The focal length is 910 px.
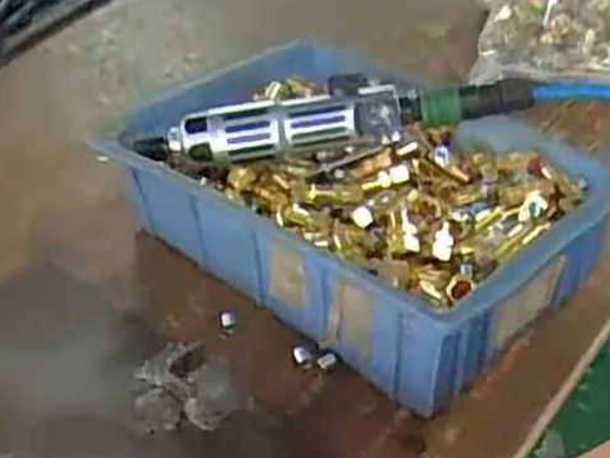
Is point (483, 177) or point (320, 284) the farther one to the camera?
point (483, 177)

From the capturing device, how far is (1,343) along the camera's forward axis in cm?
54.8

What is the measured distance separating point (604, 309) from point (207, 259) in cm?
26.6

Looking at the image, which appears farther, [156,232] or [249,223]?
[156,232]

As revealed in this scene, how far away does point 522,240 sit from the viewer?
1.773 ft

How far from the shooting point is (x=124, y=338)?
55.2cm

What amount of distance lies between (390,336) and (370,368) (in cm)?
4.0

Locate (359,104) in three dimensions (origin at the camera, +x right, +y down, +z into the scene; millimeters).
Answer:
(36, -81, 592)

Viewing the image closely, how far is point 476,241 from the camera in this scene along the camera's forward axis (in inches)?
21.53

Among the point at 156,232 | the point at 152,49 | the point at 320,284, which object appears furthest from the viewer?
the point at 152,49

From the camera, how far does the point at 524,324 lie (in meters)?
0.57

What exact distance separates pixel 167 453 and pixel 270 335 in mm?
118

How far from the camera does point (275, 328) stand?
1.886ft

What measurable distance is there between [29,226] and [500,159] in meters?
0.34

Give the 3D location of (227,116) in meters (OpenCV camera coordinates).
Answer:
(-0.050, -0.074, 0.597)

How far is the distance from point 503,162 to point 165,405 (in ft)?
0.91

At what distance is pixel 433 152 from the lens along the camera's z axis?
2.077 ft

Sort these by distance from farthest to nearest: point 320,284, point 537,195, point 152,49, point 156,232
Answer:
point 152,49 → point 156,232 → point 537,195 → point 320,284

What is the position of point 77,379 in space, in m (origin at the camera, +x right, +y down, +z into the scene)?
(-0.132, 0.087, 0.528)

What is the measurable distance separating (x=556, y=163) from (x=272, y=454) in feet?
0.89

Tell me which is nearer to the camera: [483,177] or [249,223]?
[249,223]

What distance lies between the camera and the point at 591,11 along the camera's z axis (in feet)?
2.86

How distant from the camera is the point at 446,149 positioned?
61.6 centimetres
